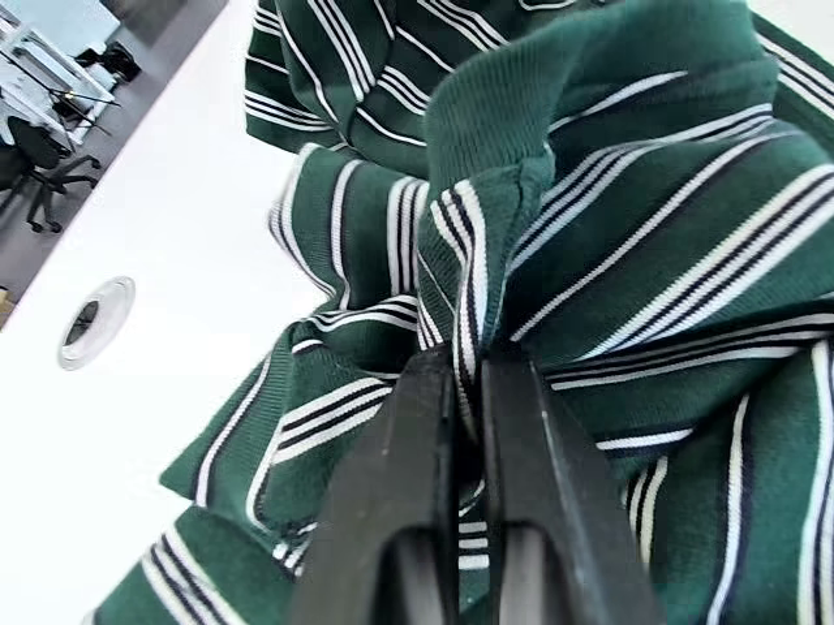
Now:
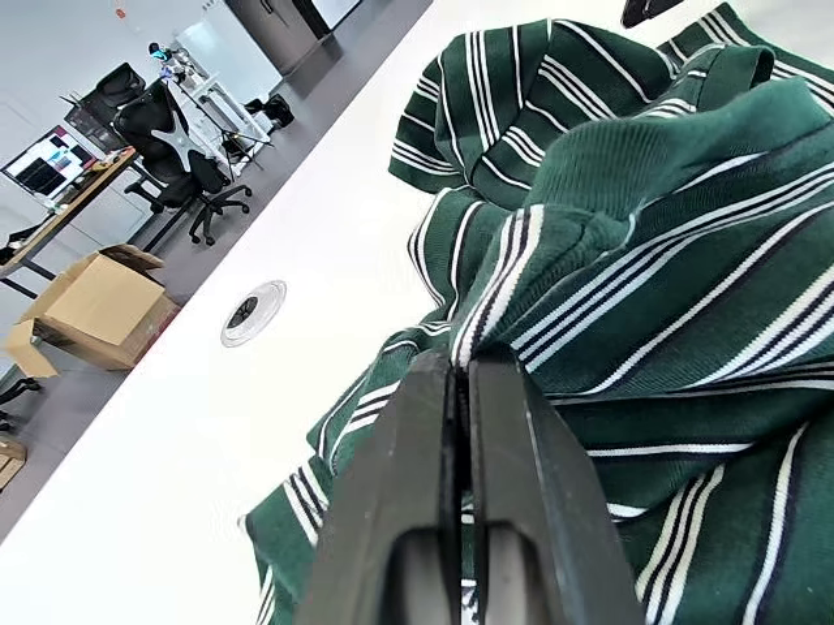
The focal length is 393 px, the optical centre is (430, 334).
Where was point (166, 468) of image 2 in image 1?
[10, 534]
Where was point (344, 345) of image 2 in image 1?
[214, 353]
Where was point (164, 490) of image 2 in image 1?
[13, 562]
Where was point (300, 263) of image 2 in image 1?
[149, 253]
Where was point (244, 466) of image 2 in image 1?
[105, 522]
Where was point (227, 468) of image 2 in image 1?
[84, 526]
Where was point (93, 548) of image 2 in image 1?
out of view
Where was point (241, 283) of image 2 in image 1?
[76, 284]
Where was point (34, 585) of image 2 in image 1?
out of view
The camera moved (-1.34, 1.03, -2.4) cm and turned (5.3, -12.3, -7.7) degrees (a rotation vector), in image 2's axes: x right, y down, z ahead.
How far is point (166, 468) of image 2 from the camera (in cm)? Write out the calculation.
Match in image 1: (10, 534)
Lens distortion: too large to triangulate
Depth by eye ≈ 26.2 cm
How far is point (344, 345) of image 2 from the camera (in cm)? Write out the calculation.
Match in image 1: (214, 353)
Lens distortion: small
Without the rotation = (214, 353) rotated by (-5.3, 12.3, 7.7) degrees = (310, 365)
Parallax in x = 310 - 344 = -34 px
Pixels from centre = 310 - 430 = -120 px
Depth = (focal length · move right - pixels from centre · move ahead) / parallax = (393 · (-1.34) - (-120) · (-2.4)) / (-34) = (-526.62 - 288) / (-34) = -814.62 / (-34) = 24.0 cm
